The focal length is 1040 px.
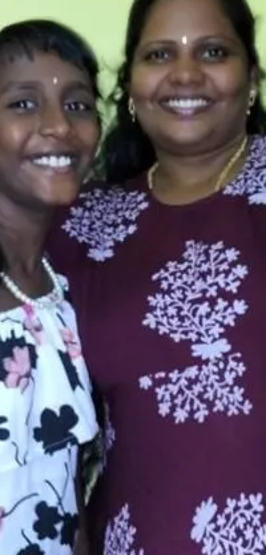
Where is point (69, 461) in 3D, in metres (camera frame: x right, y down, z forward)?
(-0.08, 0.22, 1.26)

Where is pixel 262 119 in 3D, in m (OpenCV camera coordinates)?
(0.19, -0.24, 1.54)

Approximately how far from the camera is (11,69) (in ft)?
4.13

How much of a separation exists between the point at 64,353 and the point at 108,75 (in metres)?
0.93

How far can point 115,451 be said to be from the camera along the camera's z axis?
129cm

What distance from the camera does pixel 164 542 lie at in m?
1.20

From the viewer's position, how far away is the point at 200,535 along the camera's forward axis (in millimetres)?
1183

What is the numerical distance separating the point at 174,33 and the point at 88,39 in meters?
0.69

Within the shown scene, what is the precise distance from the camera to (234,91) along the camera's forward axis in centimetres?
136

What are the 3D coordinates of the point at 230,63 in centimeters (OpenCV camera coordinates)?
(13, -28, 136)

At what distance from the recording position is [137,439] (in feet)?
4.11

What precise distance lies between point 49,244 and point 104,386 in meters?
0.23

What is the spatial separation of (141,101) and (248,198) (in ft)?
0.65

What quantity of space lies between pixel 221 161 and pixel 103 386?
13.7 inches

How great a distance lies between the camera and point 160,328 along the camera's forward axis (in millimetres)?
1249

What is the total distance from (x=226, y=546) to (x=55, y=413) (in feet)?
0.82

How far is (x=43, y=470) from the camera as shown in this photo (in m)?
1.22

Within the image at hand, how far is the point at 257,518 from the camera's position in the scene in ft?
3.86
